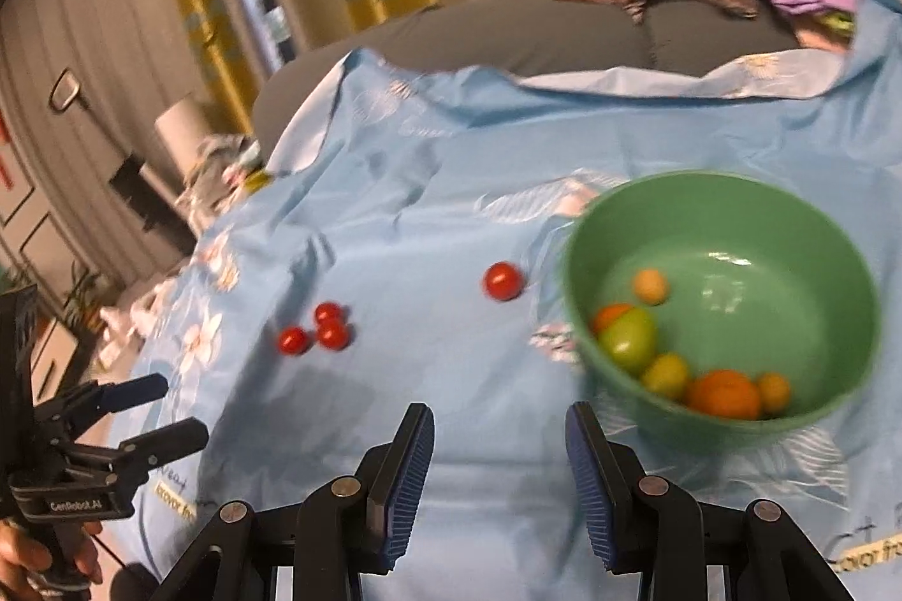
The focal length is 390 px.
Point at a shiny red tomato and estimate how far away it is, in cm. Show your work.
Position in the image: (503, 281)
Edges: (489, 267), (517, 295)
Span in the image = sqrt((517 - 489)**2 + (295 - 267)**2) = 40 px
Actual span ~ 3.1 cm
Distance = focal length * actual span / span in the image = 390 * 3.1 / 40 = 30.2 cm
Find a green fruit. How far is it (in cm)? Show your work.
Position in the image: (630, 338)
Edges: (614, 320), (653, 359)
Span in the image = sqrt((653 - 614)**2 + (359 - 320)**2) = 55 px
Actual span ~ 3.1 cm
Distance = focal length * actual span / span in the image = 390 * 3.1 / 55 = 22.0 cm
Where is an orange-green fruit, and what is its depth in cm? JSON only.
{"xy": [726, 393], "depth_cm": 18.6}
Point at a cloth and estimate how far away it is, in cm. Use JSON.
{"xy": [432, 178], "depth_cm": 47.2}
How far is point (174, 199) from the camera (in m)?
1.026
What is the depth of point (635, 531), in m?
0.067
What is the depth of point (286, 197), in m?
0.523
